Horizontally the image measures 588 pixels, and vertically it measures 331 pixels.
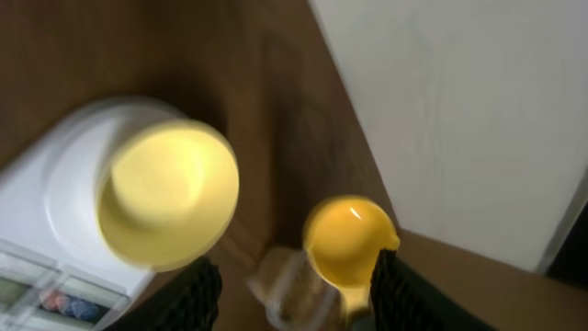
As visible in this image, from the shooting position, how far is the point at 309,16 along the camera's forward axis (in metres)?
0.43

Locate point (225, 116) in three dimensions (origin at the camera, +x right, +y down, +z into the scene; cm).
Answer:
(-8.5, -6.0, 35.9)

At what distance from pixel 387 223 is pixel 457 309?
0.522 feet

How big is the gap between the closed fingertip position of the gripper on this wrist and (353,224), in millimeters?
134

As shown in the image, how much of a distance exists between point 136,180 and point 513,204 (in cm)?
66.6

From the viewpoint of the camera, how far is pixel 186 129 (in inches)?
9.10

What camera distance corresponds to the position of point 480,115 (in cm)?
44.4

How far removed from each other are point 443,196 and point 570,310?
0.42 meters

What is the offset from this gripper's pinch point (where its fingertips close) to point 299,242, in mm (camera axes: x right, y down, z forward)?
(6, 105, 446)

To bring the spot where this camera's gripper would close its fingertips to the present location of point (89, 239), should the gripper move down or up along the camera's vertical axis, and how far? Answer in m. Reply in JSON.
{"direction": "down", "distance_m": 0.028}

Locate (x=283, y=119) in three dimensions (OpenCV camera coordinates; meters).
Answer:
(-0.018, -0.067, 0.440)

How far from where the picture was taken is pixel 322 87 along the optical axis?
0.50m

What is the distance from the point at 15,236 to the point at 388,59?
462 millimetres

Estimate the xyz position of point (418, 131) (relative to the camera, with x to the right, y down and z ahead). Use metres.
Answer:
(0.225, -0.064, 0.548)

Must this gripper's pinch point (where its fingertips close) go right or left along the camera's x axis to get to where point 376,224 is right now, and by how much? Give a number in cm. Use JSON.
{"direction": "right", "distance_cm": 6.0}

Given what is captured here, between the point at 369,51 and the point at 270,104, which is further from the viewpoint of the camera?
the point at 369,51

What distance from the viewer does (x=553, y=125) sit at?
39.9 centimetres

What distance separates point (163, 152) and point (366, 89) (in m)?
0.38

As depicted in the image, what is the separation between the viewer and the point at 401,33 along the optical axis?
39.5 centimetres

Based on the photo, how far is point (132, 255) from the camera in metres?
0.23

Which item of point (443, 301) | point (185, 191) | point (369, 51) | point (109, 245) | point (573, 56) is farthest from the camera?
point (369, 51)

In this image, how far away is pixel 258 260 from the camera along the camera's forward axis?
46.7cm

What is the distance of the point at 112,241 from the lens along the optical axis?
21.8 centimetres

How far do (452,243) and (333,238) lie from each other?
0.83m

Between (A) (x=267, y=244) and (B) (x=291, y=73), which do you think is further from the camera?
(A) (x=267, y=244)

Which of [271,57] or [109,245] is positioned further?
[271,57]

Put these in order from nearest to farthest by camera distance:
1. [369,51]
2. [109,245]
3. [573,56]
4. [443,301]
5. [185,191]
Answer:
[443,301], [109,245], [185,191], [573,56], [369,51]
